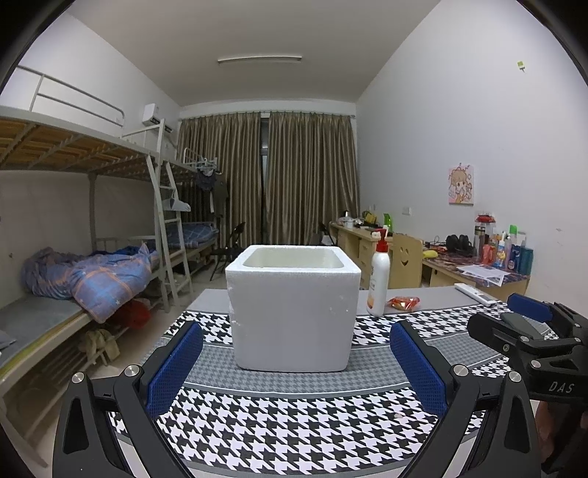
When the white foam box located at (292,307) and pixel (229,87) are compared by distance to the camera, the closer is the white foam box located at (292,307).
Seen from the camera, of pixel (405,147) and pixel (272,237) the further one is pixel (272,237).
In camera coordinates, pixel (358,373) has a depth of 0.3m.
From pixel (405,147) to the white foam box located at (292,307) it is 2.6m.
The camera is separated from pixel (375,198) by 3.1m.
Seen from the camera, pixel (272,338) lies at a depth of 0.3m.
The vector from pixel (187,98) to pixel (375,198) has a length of 3.8m.
